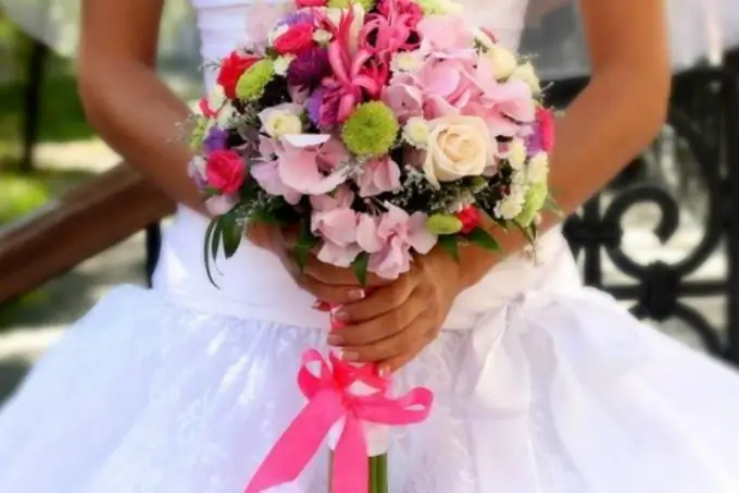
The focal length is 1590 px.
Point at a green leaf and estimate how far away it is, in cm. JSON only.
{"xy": [205, 249], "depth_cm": 120.5}
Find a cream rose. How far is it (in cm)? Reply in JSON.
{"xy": [456, 148], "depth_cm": 110.9}
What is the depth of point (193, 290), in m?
1.456
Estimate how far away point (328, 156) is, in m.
1.128
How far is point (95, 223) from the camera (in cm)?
177.0
